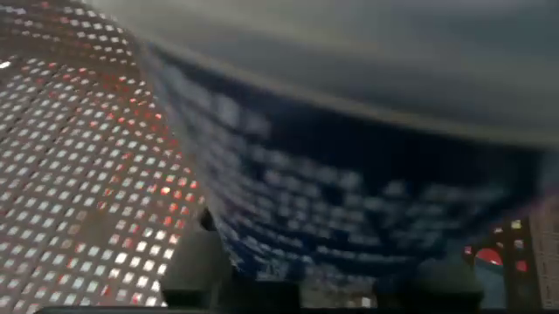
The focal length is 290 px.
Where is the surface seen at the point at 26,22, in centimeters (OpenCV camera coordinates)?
(-24.0, -13.1, 26.7)

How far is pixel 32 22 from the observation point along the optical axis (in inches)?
10.45

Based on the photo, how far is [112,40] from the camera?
0.261 meters

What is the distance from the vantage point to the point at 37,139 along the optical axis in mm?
246

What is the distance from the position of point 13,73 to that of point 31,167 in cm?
10.7

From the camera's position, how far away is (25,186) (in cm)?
23.1

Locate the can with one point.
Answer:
[349, 193]

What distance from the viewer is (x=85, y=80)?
10.45 inches

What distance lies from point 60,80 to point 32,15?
0.063 meters

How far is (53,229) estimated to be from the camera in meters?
0.215

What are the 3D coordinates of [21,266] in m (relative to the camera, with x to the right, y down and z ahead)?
(-0.191, 0.077, 0.207)

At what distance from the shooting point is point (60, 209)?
0.222 meters

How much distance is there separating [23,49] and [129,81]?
0.125 meters

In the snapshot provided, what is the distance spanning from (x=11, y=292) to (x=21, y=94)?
17.5 cm

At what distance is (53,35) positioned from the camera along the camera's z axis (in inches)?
10.54

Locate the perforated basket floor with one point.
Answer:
[70,157]
